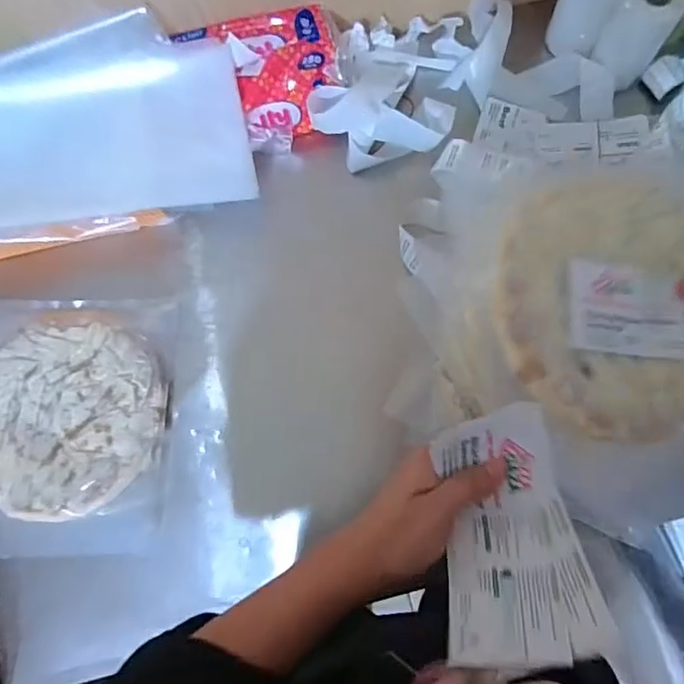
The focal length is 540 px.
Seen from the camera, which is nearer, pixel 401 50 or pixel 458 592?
pixel 458 592

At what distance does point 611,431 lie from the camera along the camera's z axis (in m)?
0.35

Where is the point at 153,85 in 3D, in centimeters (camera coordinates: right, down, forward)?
(-19.1, -26.5, 57.5)

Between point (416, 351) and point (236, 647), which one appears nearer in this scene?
point (236, 647)

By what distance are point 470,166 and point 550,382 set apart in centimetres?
27.4

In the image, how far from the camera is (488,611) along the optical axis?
317 millimetres

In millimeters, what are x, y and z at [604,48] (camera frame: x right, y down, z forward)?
(277, -311, 533)

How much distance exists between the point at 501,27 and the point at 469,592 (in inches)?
22.38

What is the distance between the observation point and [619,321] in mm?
368

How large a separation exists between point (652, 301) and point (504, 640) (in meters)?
0.25

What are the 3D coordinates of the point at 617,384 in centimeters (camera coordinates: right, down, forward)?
(19.0, 2.9, 35.5)

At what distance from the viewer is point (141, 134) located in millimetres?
587

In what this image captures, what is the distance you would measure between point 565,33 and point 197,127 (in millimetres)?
408

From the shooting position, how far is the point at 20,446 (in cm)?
57.3

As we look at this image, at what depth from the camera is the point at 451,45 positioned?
0.58 m

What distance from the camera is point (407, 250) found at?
546 millimetres

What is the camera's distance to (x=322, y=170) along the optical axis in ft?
2.07

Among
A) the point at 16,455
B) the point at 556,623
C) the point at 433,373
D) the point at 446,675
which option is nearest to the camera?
the point at 446,675

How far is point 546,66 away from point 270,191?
34.4 centimetres

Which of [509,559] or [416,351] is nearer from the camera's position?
[509,559]

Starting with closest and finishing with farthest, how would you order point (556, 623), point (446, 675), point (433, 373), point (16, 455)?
point (446, 675) → point (556, 623) → point (433, 373) → point (16, 455)

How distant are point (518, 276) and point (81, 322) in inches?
17.71

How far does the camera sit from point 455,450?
0.33m
